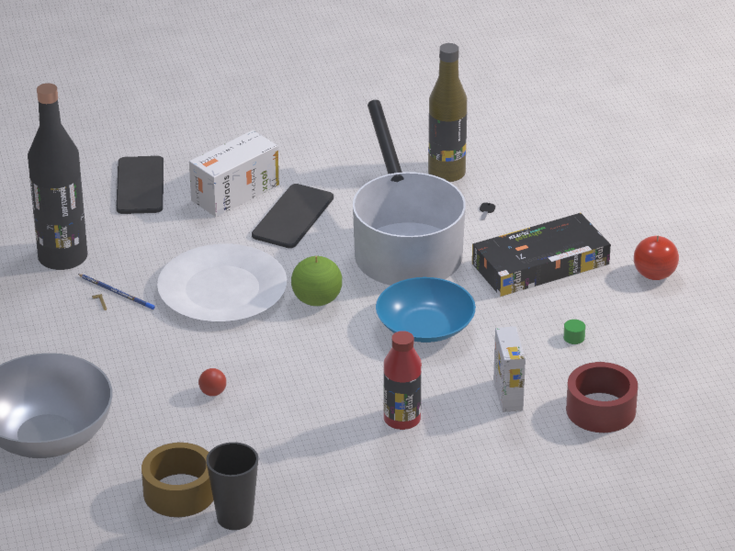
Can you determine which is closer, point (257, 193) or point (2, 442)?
point (2, 442)

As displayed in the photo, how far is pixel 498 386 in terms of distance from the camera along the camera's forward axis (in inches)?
138.58

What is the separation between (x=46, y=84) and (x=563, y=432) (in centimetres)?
90.8

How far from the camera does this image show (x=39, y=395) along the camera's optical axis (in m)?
3.511

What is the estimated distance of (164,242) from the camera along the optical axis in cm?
383.2

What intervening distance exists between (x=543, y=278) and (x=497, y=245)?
3.40 inches

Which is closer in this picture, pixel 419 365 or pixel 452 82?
pixel 419 365

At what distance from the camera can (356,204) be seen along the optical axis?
3773 millimetres

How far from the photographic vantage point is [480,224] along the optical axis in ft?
12.689

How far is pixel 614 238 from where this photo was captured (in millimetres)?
3837

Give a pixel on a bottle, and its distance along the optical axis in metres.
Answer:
(56, 188), 3.687 metres

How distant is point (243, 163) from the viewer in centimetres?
387.3

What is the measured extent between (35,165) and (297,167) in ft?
1.629

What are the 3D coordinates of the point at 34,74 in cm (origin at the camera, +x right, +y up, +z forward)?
(-56.4, 34.0, 422.1)

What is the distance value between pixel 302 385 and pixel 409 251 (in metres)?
0.285

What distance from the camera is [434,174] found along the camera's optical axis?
396.3 centimetres

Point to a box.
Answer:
(540,253)

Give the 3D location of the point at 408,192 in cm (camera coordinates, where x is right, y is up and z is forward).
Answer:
(6.3, 12.8, 383.3)
